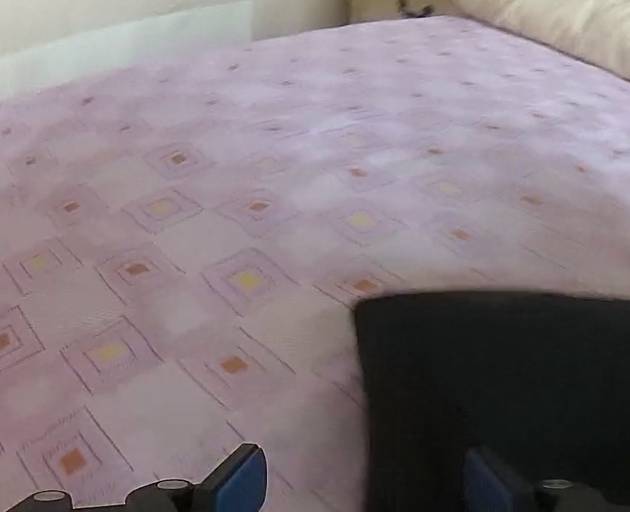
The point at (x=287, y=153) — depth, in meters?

0.385 m

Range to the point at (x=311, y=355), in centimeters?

23.2 cm

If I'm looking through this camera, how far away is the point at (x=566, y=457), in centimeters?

17.7 cm

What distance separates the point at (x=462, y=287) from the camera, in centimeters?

28.7 cm

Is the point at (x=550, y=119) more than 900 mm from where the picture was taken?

no

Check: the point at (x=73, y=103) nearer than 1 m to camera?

yes

